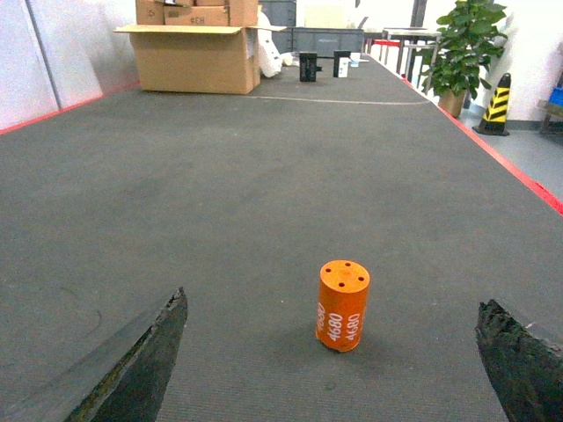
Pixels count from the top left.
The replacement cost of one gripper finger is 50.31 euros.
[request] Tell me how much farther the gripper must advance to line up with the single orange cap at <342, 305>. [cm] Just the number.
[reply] 15.2
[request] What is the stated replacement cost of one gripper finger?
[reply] The stated replacement cost is 50.31 euros.
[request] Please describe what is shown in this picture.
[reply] An orange cylindrical object stands on a dark, flat surface between two dark gripper fingers, with cardboard boxes and a green plant in the background.
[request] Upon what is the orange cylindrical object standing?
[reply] The dark, flat surface
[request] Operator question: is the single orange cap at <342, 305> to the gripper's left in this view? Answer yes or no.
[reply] No
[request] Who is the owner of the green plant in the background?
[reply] The owner of the plant cannot be determined from the photo.
